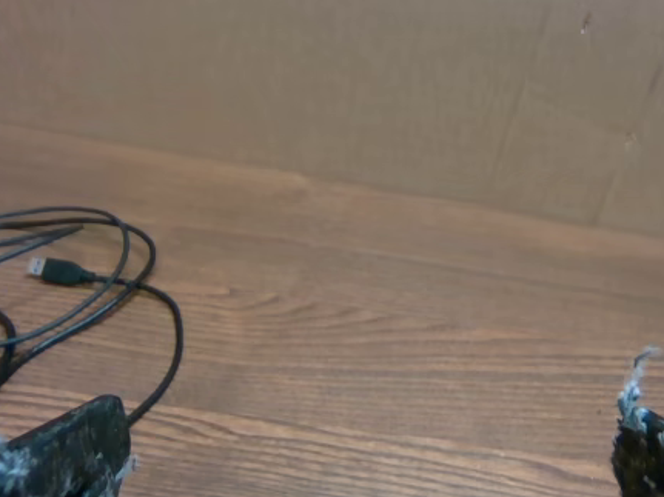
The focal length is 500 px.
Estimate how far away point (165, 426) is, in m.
0.279
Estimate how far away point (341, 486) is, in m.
0.268
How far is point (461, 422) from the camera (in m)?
0.321
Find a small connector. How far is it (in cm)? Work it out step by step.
Pixel: (57, 271)
Endpoints: (28, 266), (95, 278)
Apparent size = √((95 - 28)² + (278 - 266)²) = 68 px
True size ≈ 4.7 cm
Distance = focal length · true size / apparent size = 500 · 4.7 / 68 = 34.6 cm
